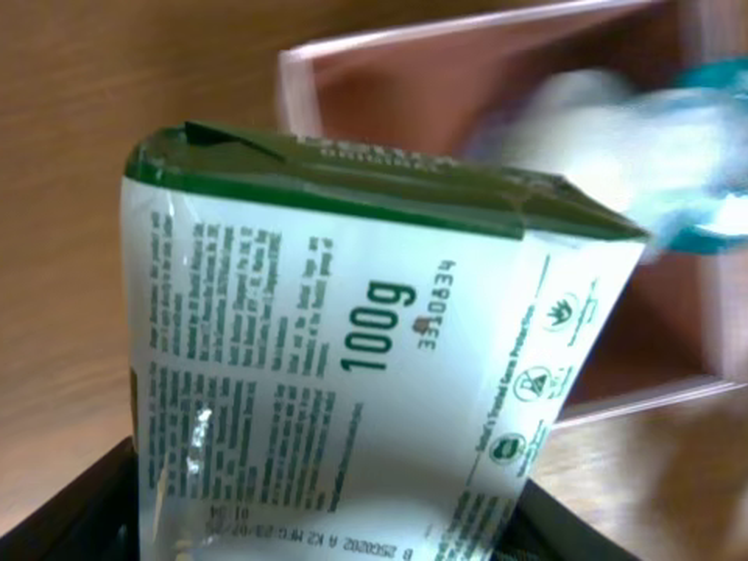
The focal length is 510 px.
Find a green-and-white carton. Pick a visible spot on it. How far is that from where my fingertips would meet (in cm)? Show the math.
Where the fingertips would meet: at (299, 460), depth ≈ 9.5 cm
Green-and-white carton: at (373, 285), depth ≈ 5.0 cm
Ahead = object depth - fingertip depth = 5.0 - 9.5 = -4.5 cm
Right of the fingertips ≈ 0.8 cm
Down from the fingertips ≈ -3.3 cm
Straight-line distance = sqrt(ahead^2 + right^2 + down^2) = sqrt((-4.5)^2 + 0.8^2 + (-3.3)^2) = 5.6 cm
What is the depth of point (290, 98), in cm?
21.6
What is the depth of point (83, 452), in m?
0.32
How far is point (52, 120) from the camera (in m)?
0.29
